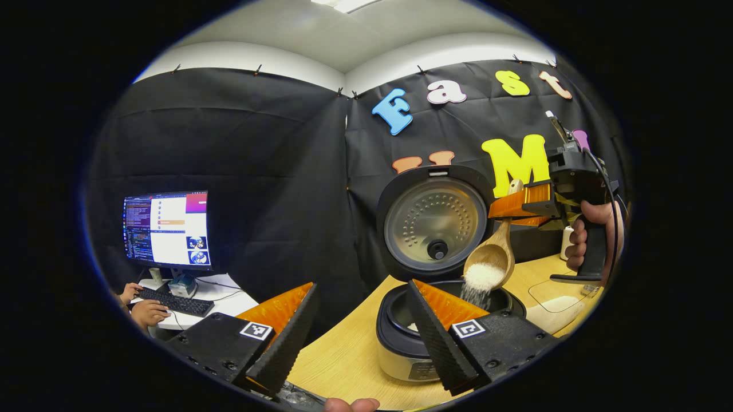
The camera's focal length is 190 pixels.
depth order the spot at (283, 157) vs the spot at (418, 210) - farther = spot at (283, 157)
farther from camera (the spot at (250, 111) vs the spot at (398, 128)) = spot at (398, 128)
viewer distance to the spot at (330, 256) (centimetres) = 88.8
